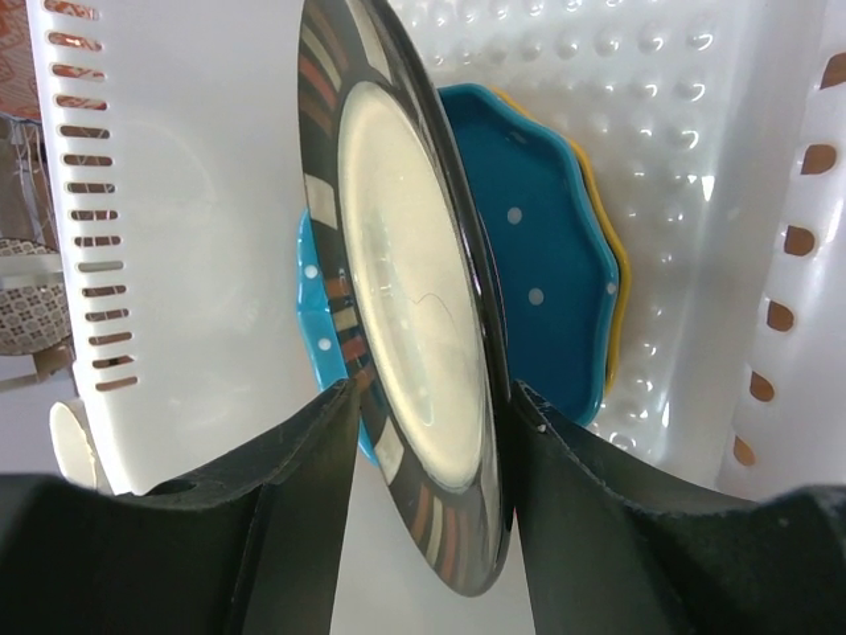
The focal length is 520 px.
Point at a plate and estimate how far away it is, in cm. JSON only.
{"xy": [557, 265], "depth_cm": 21.5}
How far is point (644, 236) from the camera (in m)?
0.226
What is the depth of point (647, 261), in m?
0.227
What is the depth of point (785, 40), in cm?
18.0
